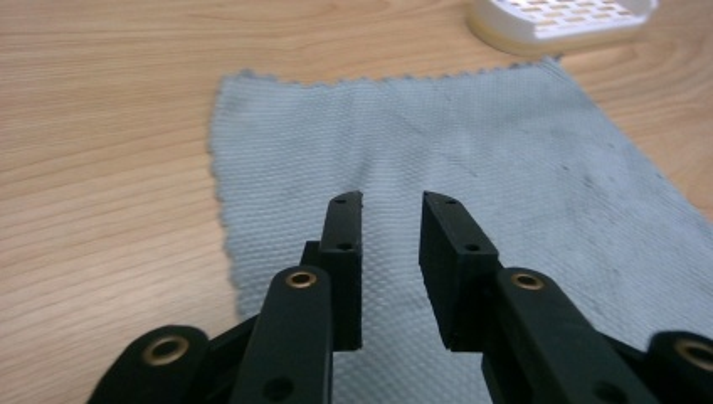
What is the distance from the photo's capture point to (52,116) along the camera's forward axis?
163 millimetres

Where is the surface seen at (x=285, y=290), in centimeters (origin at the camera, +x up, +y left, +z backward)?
(-1.6, 1.3, -6.6)

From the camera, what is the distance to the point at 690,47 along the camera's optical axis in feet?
1.024

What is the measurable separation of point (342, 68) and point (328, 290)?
17.8 centimetres

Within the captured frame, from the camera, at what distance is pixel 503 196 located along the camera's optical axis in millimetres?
178

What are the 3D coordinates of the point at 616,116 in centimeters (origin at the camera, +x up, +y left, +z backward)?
(5.5, -17.0, -23.5)

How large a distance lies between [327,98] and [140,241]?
4.55 inches

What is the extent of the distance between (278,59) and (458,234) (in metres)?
0.173

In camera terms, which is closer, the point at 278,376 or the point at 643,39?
the point at 278,376

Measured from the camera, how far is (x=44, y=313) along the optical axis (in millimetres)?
117

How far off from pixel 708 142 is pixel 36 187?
14.51 inches

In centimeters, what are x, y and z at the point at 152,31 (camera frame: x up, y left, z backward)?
(9.8, 11.7, -20.9)

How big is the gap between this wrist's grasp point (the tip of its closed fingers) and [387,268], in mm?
41

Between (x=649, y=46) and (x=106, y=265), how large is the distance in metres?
0.407

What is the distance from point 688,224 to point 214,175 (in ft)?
0.779

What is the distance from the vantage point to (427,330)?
13.6cm

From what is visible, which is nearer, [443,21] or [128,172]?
[128,172]

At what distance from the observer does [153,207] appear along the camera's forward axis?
14.5 cm

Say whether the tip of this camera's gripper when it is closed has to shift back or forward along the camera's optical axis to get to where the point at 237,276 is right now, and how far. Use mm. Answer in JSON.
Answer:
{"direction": "forward", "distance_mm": 23}

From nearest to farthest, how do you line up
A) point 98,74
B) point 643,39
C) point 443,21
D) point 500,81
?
point 98,74
point 500,81
point 443,21
point 643,39

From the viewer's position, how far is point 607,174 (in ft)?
0.656

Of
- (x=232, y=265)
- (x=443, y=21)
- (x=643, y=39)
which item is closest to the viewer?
(x=232, y=265)

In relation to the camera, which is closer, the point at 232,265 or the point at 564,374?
the point at 564,374

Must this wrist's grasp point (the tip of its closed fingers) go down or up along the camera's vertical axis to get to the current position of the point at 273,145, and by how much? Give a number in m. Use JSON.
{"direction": "up", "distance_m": 0.033}

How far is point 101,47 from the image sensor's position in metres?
0.194

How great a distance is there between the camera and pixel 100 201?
5.64 inches

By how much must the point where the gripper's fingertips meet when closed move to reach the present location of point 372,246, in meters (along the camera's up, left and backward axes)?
(-0.012, 0.003, -0.038)
